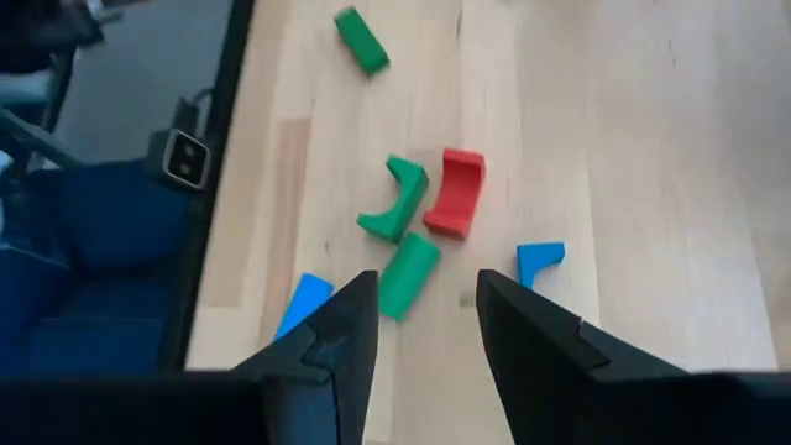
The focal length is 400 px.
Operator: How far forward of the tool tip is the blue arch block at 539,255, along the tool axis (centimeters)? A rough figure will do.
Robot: About 14 centimeters.
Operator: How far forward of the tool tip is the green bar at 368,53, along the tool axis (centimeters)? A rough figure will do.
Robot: About 30 centimeters.
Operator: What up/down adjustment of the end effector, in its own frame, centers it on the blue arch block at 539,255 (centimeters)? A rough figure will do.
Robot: Down: 6 centimeters.
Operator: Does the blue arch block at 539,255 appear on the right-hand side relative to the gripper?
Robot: Yes.
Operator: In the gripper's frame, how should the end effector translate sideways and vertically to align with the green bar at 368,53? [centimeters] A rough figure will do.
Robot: Left: 3 centimeters and up: 7 centimeters.
